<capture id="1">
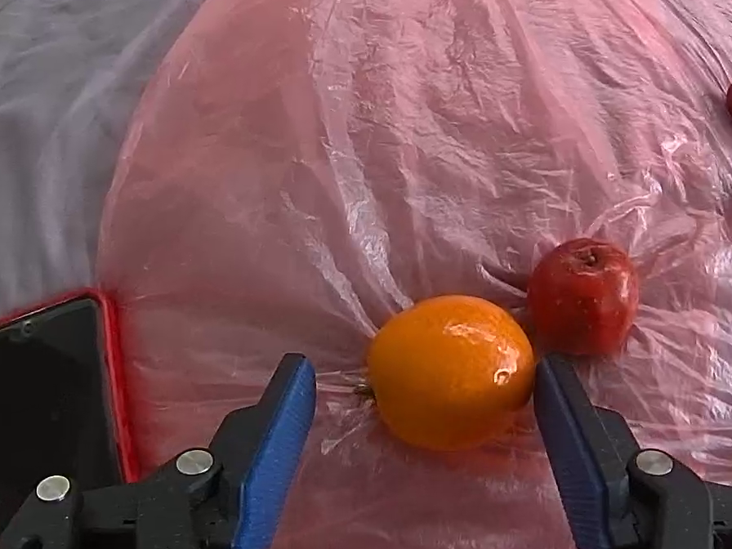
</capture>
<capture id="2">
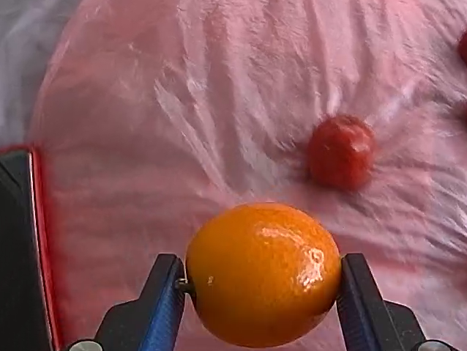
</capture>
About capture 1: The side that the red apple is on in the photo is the right.
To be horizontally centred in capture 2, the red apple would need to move left.
